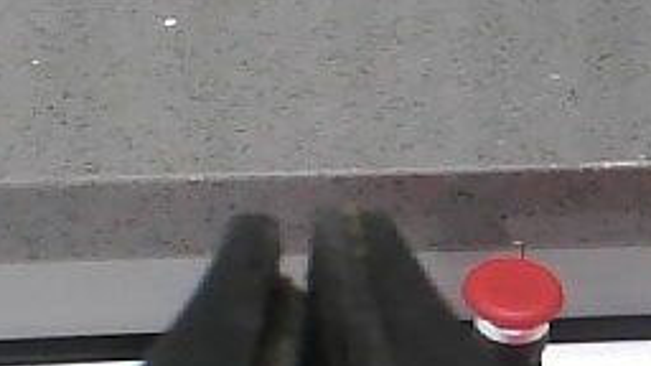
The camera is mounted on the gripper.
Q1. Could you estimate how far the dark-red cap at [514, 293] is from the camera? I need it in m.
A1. 0.487 meters, roughly.

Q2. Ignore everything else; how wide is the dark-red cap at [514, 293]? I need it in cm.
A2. Best guess: 3.8 centimeters.

